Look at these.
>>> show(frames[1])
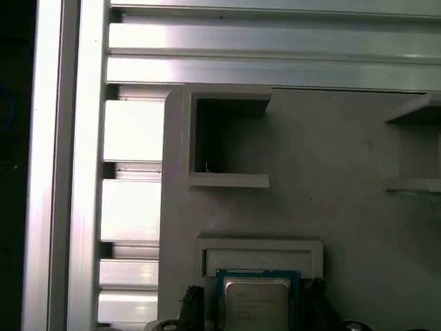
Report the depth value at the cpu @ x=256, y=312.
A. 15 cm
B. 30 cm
A.
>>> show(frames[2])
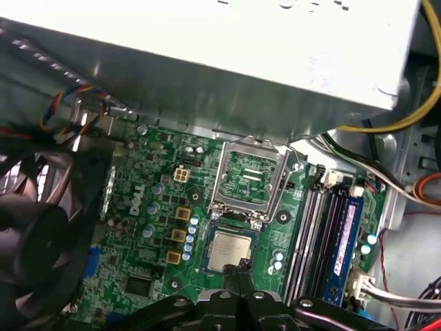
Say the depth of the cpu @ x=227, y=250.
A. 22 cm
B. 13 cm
A.
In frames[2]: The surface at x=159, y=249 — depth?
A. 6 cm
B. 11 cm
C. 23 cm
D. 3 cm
C.
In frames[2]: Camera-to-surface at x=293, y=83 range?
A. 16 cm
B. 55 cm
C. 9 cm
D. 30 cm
C.
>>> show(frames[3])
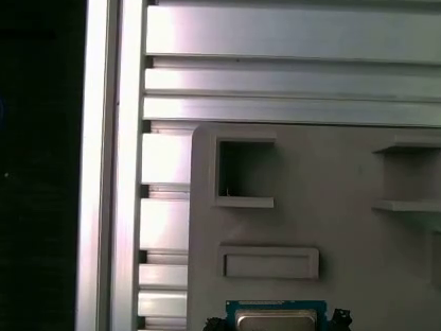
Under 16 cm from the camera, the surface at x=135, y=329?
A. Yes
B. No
B.
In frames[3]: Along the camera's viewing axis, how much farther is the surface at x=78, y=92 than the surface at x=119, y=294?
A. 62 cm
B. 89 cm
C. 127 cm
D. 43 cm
B.
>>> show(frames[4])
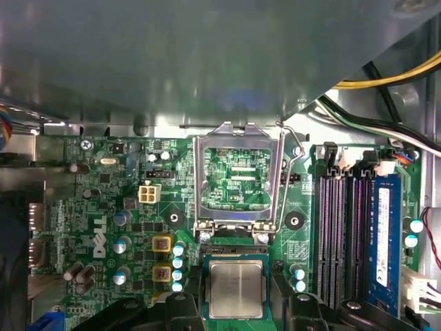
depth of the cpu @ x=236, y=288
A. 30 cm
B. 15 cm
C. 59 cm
B.
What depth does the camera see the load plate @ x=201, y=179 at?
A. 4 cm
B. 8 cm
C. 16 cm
C.
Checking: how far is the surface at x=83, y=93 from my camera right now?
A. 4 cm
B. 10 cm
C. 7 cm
B.
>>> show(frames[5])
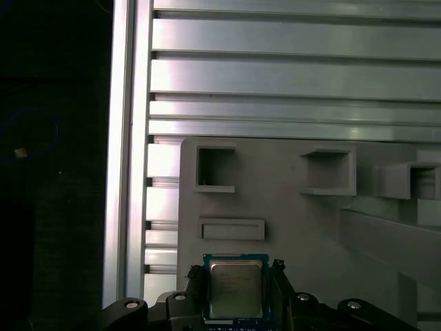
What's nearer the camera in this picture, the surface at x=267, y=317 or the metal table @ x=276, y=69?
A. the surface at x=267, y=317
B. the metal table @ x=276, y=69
A.
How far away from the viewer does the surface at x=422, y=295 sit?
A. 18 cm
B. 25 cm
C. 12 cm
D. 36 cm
B.
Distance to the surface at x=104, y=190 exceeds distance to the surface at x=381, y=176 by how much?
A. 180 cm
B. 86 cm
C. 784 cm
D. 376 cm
B.
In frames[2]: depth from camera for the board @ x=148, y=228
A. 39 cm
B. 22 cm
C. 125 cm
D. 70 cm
B.
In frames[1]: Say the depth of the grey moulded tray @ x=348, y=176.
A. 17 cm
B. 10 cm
A.
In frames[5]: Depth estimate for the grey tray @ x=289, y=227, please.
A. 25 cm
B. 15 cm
A.
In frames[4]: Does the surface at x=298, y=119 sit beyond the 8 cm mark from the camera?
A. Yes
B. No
A.
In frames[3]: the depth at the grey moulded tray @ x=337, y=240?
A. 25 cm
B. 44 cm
A.
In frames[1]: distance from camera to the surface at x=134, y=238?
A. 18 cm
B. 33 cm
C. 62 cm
A.
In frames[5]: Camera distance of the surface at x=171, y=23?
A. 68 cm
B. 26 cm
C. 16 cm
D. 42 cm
B.
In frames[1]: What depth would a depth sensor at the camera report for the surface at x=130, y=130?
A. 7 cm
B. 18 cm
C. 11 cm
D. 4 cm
B.
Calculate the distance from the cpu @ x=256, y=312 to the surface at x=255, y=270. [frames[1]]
2 cm
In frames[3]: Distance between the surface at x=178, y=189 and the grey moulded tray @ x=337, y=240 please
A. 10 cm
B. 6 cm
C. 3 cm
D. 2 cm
A.
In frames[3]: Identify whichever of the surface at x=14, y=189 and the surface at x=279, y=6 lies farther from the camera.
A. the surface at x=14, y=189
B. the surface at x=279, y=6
A.
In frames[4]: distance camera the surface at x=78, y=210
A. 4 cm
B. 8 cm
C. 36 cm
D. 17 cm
D.
